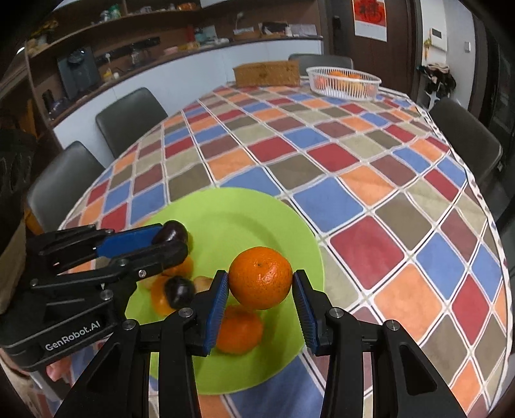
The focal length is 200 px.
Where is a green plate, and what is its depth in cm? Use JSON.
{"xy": [228, 221], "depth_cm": 22.3}
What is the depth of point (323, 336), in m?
0.066
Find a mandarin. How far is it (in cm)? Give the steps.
Pixel: (260, 273)
Edge pixels: (228, 278), (292, 278)
Apparent size = 292 − 228 = 64 px
True size ≈ 3.8 cm
Depth = focal length × true size / apparent size = 200 × 3.8 / 64 = 11.9 cm
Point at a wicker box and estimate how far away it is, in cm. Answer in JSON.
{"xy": [272, 73], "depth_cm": 59.6}
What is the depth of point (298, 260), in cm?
17.3
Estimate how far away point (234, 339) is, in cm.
12.0
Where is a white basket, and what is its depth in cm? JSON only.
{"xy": [333, 86], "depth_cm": 48.8}
